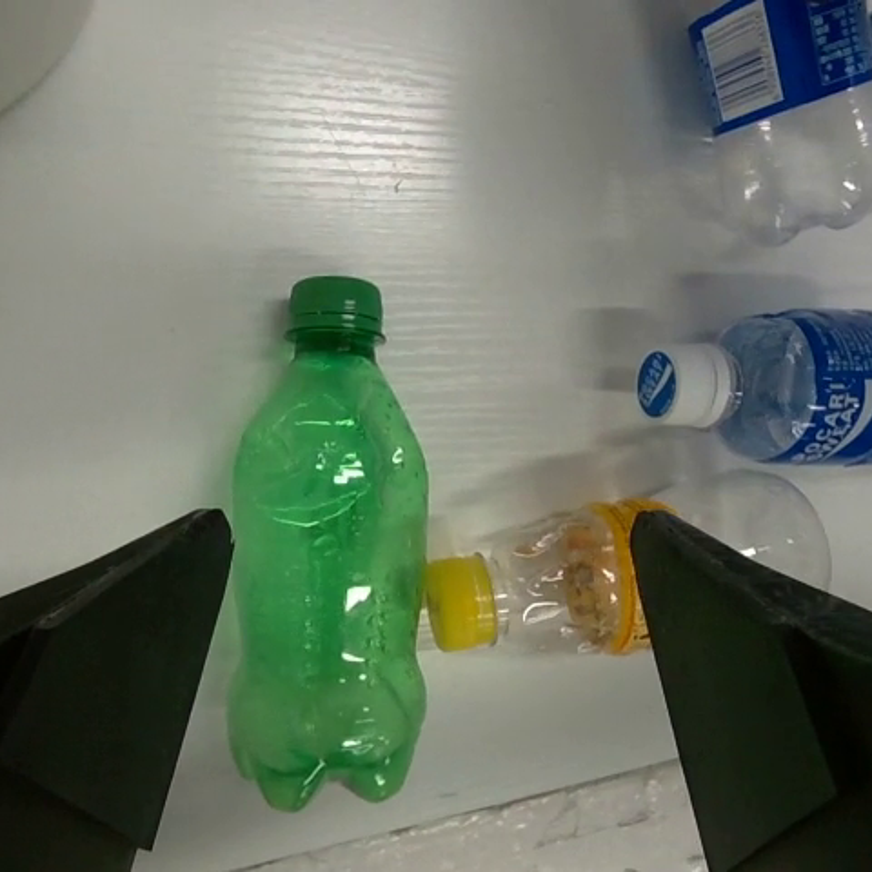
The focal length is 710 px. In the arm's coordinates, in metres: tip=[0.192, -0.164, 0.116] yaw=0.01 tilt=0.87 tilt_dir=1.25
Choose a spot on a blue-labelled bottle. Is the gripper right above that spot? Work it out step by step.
Blue-labelled bottle: at (803, 386)
Going straight down, the gripper lands at: (357, 484)
Offset right in the image ≈ 0.158 m
Offset up in the image ≈ 0.027 m
Image right, in the arm's axes = (cos(yaw), sin(yaw)) = (cos(0.01), sin(0.01)) = (1.000, 0.010)
Image up, in the arm's axes = (-sin(yaw), cos(yaw)) = (-0.010, 1.000)
Move = offset right × image right + offset up × image up = 0.158 × (1.000, 0.010) + 0.027 × (-0.010, 1.000) = (0.158, 0.029) m
Target = tip + move = (0.192, -0.164) + (0.158, 0.029) = (0.350, -0.135) m
Length of the move = √(0.158² + 0.029²) = 0.161 m
Lined up (within 0.02 m)? 0.161 ≥ 0.02, so no
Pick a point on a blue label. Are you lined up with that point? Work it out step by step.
Blue label: at (774, 55)
Going straight down, the gripper lands at: (357, 484)
Offset right in the image ≈ 0.147 m
Offset up in the image ≈ 0.143 m
Image right, in the arm's axes = (cos(yaw), sin(yaw)) = (cos(0.01), sin(0.01)) = (1.000, 0.010)
Image up, in the arm's axes = (-sin(yaw), cos(yaw)) = (-0.010, 1.000)
Move = offset right × image right + offset up × image up = 0.147 × (1.000, 0.010) + 0.143 × (-0.010, 1.000) = (0.146, 0.144) m
Target = tip + move = (0.192, -0.164) + (0.146, 0.144) = (0.338, -0.020) m
Length of the move = √(0.146² + 0.144²) = 0.205 m
Lined up (within 0.02 m)? 0.205 ≥ 0.02, so no
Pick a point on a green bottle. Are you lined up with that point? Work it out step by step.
Green bottle: at (327, 698)
Going straight down, the gripper lands at: (357, 484)
Offset right in the image ≈ -0.013 m
Offset up in the image ≈ -0.061 m
Image right, in the arm's axes = (cos(yaw), sin(yaw)) = (cos(0.01), sin(0.01)) = (1.000, 0.010)
Image up, in the arm's axes = (-sin(yaw), cos(yaw)) = (-0.010, 1.000)
Move = offset right × image right + offset up × image up = -0.013 × (1.000, 0.010) + (-0.061) × (-0.010, 1.000) = (-0.012, -0.061) m
Target = tip + move = (0.192, -0.164) + (-0.012, -0.061) = (0.180, -0.225) m
Length of the move = √((-0.012)² + (-0.061)²) = 0.062 m
Lined up (within 0.02 m)? 0.062 ≥ 0.02, so no
